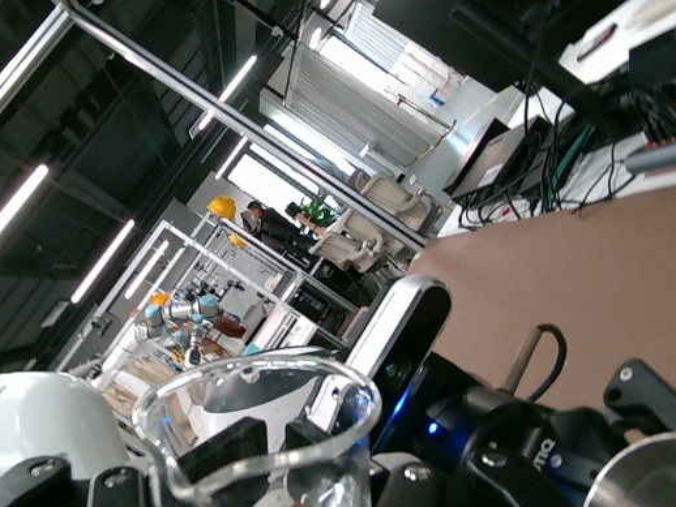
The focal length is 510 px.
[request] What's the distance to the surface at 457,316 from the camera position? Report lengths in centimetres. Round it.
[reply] 92cm
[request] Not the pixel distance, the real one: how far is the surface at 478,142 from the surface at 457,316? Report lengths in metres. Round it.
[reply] 0.60m
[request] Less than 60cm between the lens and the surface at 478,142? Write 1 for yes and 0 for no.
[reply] 0
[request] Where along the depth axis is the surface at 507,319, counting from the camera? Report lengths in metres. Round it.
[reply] 0.75m
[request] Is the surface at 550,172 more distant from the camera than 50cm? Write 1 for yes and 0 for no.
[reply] 1
